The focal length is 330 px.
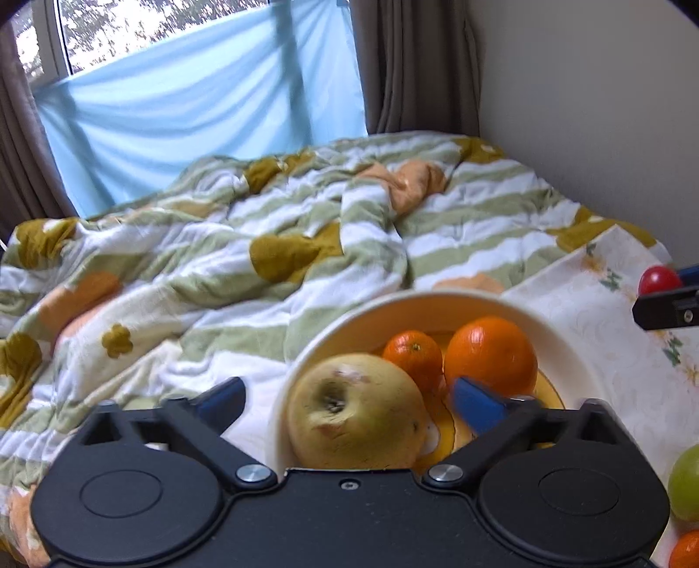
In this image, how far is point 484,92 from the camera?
37.40 inches

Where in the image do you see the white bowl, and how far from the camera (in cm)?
(563, 344), 17.3 cm

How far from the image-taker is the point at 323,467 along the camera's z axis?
0.134m

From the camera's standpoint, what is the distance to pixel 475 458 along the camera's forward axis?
0.214 ft

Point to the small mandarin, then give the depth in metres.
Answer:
(414, 356), 0.180 metres

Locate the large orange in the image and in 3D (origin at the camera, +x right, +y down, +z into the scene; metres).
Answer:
(491, 354), at (0.074, 0.026, 0.158)

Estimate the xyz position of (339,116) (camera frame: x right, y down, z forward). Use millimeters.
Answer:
(-45, -784, 1190)

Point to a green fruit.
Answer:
(686, 485)

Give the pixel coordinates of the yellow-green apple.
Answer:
(356, 413)

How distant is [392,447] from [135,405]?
46.9cm

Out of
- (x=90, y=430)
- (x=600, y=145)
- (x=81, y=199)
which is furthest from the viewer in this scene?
(x=81, y=199)

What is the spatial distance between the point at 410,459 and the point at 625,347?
8.22 inches

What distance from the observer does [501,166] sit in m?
0.764

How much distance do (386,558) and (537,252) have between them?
0.534 meters

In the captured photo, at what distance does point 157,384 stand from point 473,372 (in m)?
0.474

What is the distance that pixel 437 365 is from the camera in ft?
0.585

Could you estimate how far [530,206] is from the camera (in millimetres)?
636

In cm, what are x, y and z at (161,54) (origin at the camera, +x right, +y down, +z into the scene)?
(-68.9, -91.5, 76.9)

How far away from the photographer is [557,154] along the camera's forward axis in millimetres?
769

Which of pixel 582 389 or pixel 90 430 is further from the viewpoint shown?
pixel 582 389

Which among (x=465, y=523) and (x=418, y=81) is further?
(x=418, y=81)

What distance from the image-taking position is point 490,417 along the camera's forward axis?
0.334 ft
